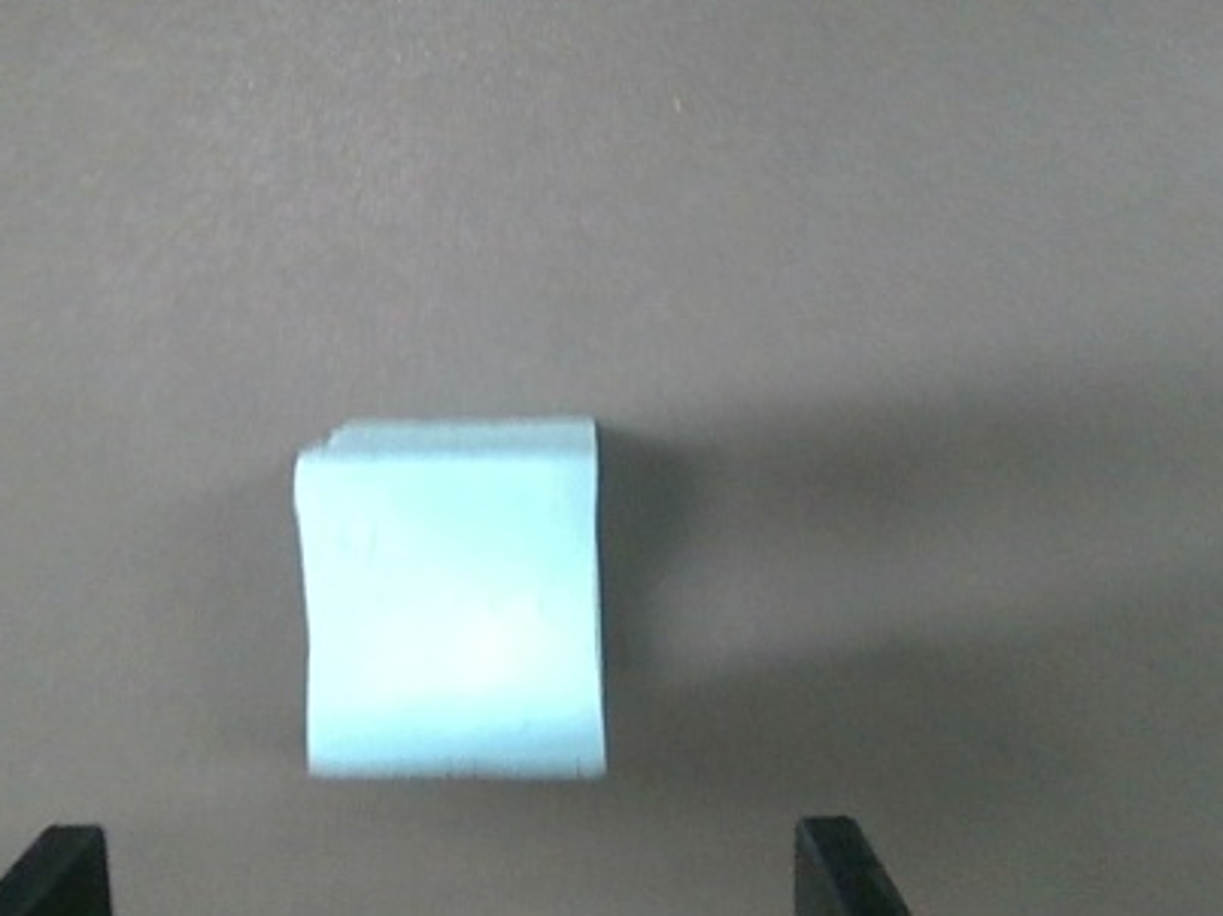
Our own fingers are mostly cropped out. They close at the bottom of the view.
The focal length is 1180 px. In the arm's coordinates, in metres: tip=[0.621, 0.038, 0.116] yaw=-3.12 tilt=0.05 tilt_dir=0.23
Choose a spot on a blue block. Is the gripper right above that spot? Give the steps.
Blue block: at (453, 602)
Spot straight below the gripper: (496, 736)
Offset right in the picture ≈ -0.007 m
Offset up in the picture ≈ 0.027 m
Picture right, in the arm's axes = (cos(yaw), sin(yaw)) = (cos(-3.12), sin(-3.12)) = (-1.000, -0.022)
Picture up, in the arm's axes = (-sin(yaw), cos(yaw)) = (0.022, -1.000)
Move = offset right × picture right + offset up × picture up = -0.007 × (-1.000, -0.022) + 0.027 × (0.022, -1.000) = (0.008, -0.027) m
Goal = tip + move = (0.621, 0.038) + (0.008, -0.027) = (0.629, 0.011) m
Distance to move = √(0.008² + (-0.027)²) = 0.028 m
Lined up (within 0.02 m)? 0.028 ≥ 0.02, so no
